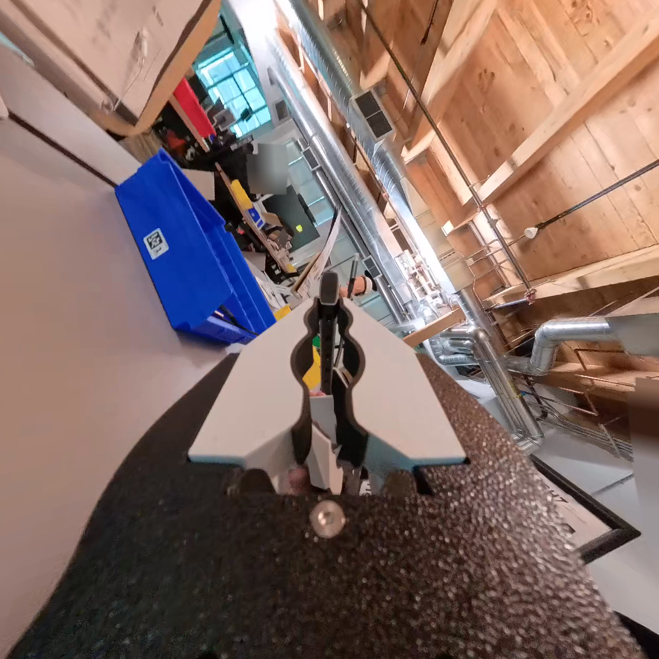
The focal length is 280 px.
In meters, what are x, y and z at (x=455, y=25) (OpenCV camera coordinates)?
(1.073, -2.579, 2.346)

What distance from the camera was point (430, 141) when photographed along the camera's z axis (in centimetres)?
391.0

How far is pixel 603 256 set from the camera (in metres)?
2.574

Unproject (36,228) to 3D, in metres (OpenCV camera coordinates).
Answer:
(-0.277, -0.095, 0.261)

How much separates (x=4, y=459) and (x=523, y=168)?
3.538 meters

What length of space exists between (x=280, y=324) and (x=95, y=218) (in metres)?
0.401

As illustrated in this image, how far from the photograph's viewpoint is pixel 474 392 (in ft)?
14.674

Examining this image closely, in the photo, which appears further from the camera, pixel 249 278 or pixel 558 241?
pixel 558 241

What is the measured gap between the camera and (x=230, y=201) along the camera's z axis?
320.8cm

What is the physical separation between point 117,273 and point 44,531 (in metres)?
0.278

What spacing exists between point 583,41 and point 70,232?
10.758 feet

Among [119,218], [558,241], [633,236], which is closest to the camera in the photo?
[119,218]

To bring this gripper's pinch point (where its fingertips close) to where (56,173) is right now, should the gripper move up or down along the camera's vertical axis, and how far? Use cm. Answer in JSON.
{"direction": "up", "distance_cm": 17.2}

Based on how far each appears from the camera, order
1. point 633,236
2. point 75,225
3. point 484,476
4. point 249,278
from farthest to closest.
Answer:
point 633,236 → point 249,278 → point 75,225 → point 484,476

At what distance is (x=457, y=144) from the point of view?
3513mm

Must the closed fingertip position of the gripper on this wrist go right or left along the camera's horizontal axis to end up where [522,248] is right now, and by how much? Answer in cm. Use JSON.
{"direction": "right", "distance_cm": 238.4}

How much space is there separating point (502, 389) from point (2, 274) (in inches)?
172.70

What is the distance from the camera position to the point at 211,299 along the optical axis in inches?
14.93

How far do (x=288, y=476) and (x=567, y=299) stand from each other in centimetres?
406.2

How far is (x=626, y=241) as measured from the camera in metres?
2.332

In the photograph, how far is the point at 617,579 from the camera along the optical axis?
217.6 centimetres

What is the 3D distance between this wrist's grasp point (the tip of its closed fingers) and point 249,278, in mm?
489

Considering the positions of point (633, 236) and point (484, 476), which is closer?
point (484, 476)

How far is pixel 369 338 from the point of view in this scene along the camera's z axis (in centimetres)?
10.4

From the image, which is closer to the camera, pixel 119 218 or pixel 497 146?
pixel 119 218

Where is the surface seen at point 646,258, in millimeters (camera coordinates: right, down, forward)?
(2234, -498, 1951)

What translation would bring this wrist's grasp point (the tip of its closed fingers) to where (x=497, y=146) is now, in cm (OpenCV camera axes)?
(182.6, -198.3, 285.8)
